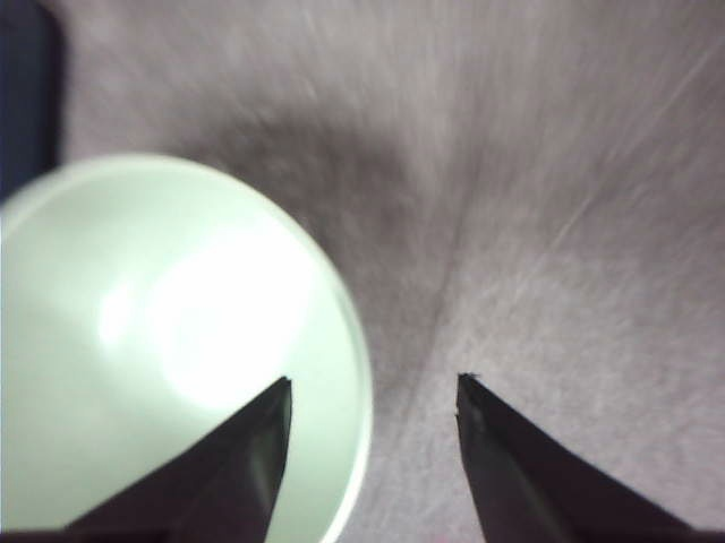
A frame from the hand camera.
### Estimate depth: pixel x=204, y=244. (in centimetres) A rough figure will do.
19 cm

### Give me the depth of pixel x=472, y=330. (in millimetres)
177 mm

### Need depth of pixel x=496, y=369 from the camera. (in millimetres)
176 mm

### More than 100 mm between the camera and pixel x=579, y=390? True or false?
true

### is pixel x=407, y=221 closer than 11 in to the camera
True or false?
true

